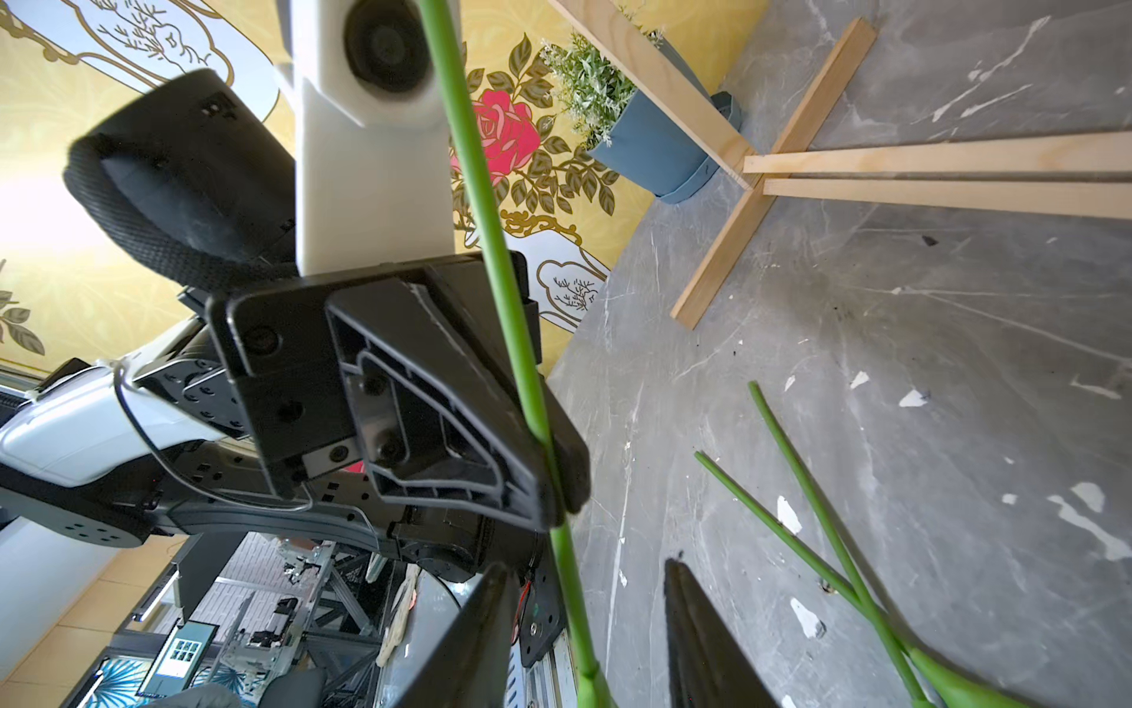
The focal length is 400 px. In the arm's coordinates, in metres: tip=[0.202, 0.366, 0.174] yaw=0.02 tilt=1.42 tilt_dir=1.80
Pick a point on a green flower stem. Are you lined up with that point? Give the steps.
Green flower stem: pixel (870, 610)
Going straight down, the gripper lands at: (911, 691)
Gap right in the picture ≈ -0.001 m
Gap up in the picture ≈ 0.027 m
Picture right, in the arm's axes = (cos(yaw), sin(yaw)) = (cos(0.02), sin(0.02)) = (1.000, 0.020)
Picture up, in the arm's axes = (-sin(yaw), cos(yaw)) = (-0.020, 1.000)
Move = gap right × picture right + gap up × picture up = -0.001 × (1.000, 0.020) + 0.027 × (-0.020, 1.000) = (-0.002, 0.027) m
Goal = tip + move = (0.202, 0.366) + (-0.002, 0.027) = (0.200, 0.393) m
Length of the move = √((-0.002)² + 0.027²) = 0.027 m
Lined up (within 0.02 m)? 0.027 ≥ 0.02, so no
